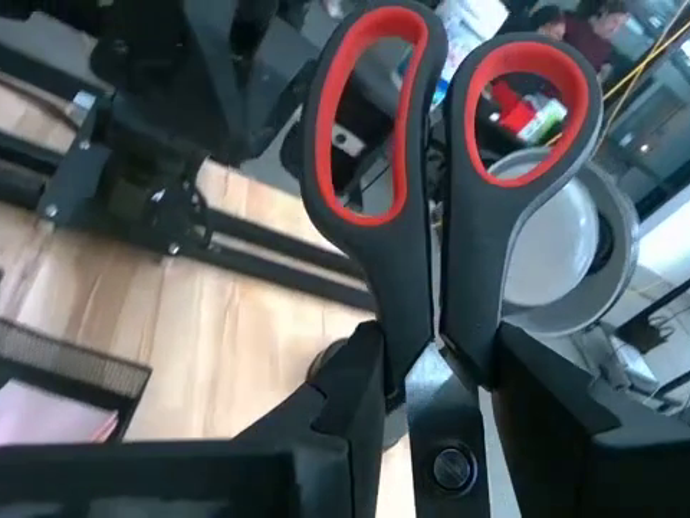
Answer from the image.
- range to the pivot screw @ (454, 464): 9.0 cm
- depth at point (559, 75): 10.8 cm
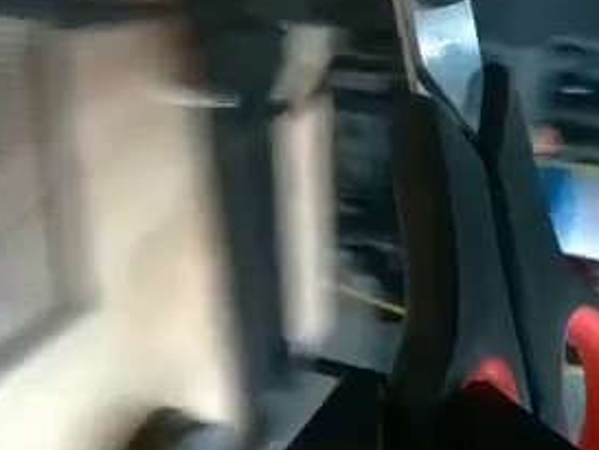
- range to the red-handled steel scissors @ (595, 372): 12.6 cm
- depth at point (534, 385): 11.1 cm
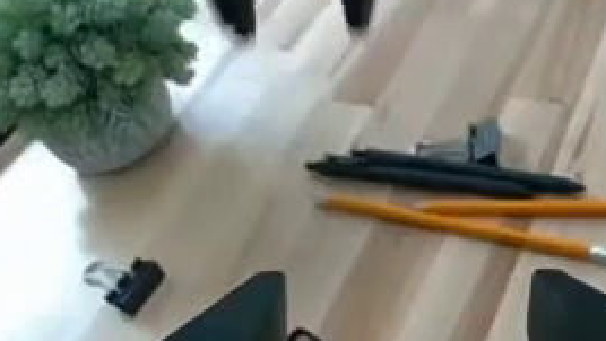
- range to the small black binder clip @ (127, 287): 43.5 cm
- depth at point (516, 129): 45.7 cm
